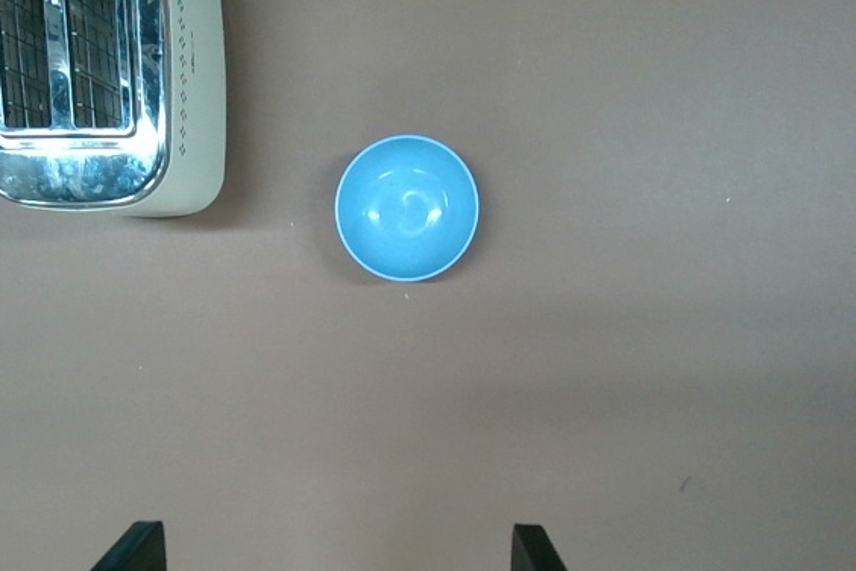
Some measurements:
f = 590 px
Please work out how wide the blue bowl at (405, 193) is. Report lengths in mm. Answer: 137
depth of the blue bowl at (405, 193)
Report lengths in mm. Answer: 589
